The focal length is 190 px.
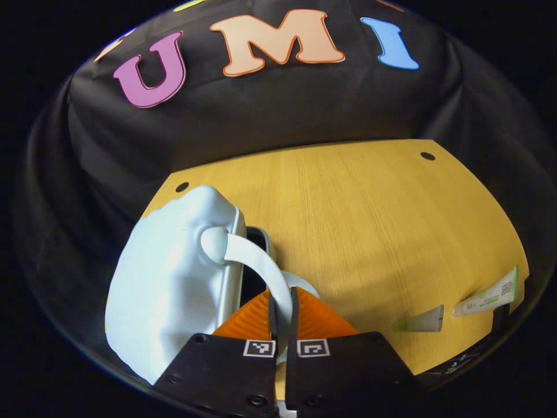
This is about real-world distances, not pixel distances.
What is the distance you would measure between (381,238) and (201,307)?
320 mm

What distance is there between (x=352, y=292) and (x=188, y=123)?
665 millimetres

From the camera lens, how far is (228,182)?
21.37 inches

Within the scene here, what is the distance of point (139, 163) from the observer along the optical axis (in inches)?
23.14

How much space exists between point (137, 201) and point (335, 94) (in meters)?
0.964

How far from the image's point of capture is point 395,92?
394 millimetres

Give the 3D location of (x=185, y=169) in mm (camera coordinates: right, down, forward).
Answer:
(-383, -183, 680)

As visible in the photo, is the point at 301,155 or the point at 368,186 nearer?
the point at 368,186

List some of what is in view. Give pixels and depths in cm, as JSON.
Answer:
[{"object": "wooden table", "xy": [380, 220], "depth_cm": 33.6}, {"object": "small pale blue suitcase", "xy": [171, 278], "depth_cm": 12.3}]

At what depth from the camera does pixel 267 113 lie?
19.43 inches

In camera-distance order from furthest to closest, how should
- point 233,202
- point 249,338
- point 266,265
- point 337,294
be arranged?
point 233,202
point 337,294
point 266,265
point 249,338

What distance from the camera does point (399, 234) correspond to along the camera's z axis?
30.3cm

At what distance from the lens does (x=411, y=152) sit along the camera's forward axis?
0.483m

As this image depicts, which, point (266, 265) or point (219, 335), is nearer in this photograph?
point (219, 335)

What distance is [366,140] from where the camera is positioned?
569mm

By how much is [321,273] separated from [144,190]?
0.827 metres

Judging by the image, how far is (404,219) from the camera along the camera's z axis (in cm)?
32.4

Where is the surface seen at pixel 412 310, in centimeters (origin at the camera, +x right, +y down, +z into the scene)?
(21.3, 18.6, 19.6)
